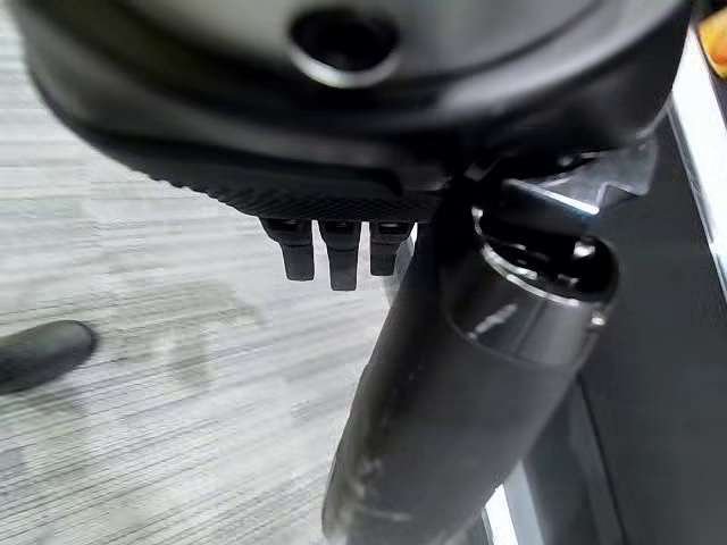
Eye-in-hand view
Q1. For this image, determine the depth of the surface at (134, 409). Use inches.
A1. 19.7 inches

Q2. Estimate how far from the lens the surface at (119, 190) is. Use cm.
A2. 52.6 centimetres

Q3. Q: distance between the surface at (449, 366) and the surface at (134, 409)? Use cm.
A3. 59.3 centimetres

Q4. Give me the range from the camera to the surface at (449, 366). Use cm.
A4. 6.6 centimetres

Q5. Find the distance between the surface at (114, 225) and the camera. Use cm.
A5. 51.6 centimetres

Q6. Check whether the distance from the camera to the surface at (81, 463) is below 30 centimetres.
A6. no

